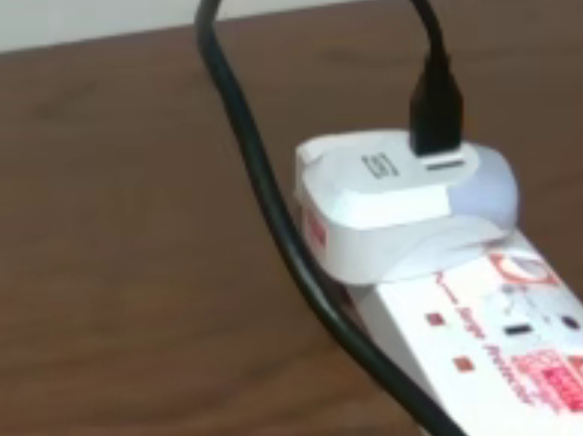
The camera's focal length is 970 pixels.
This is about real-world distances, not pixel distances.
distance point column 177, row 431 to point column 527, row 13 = 0.389 m
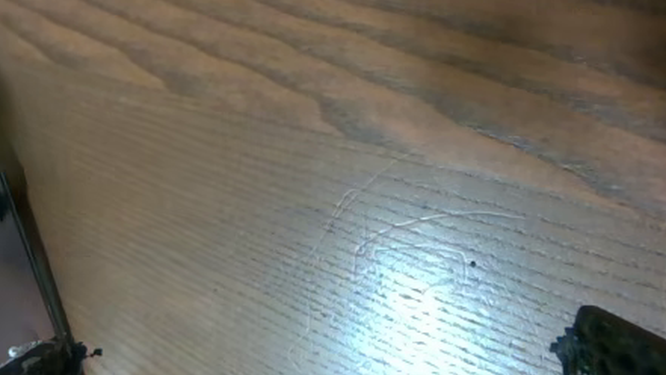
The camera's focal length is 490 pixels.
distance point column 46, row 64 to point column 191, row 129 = 0.106 m
